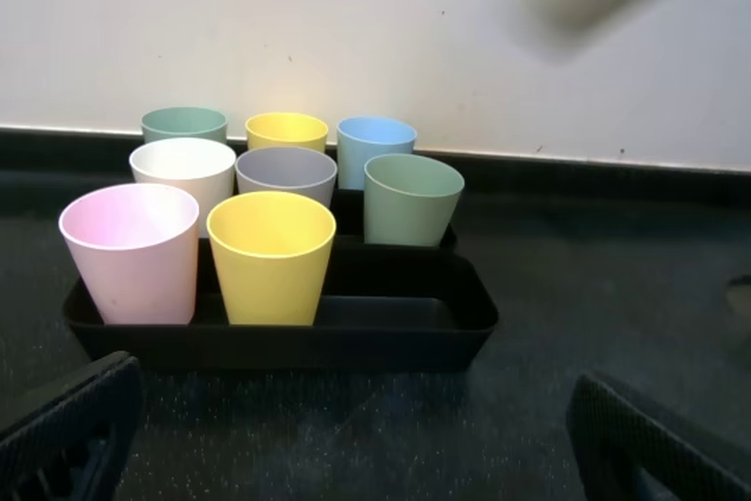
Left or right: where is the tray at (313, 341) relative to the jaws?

Left

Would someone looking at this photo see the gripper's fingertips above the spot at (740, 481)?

Yes

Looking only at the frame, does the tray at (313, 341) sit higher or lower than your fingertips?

Higher

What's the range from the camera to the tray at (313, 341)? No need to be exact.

284 millimeters

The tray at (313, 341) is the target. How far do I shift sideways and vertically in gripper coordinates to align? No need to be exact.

22 millimeters left / 103 millimeters down

